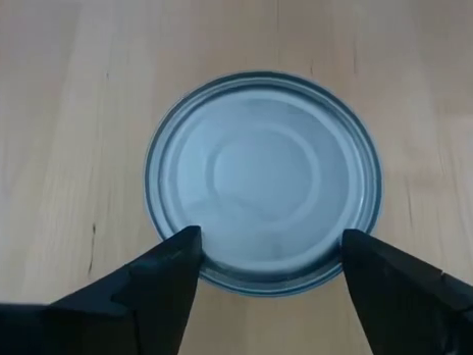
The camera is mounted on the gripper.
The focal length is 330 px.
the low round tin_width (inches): 3.0
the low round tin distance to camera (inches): 4.5
